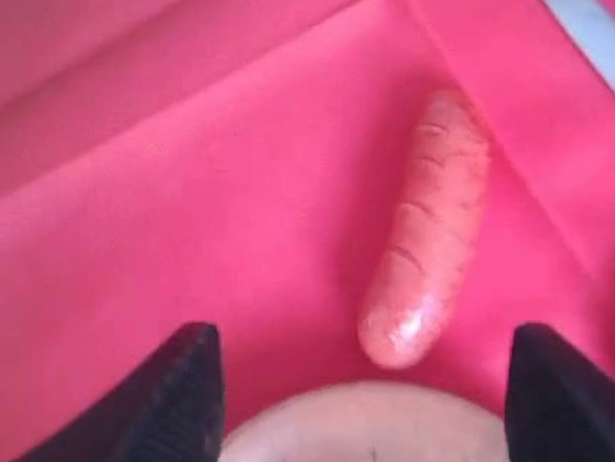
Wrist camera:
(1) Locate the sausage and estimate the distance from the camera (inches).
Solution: x=430, y=227, 8.6 inches
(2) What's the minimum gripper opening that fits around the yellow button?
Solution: not in the image
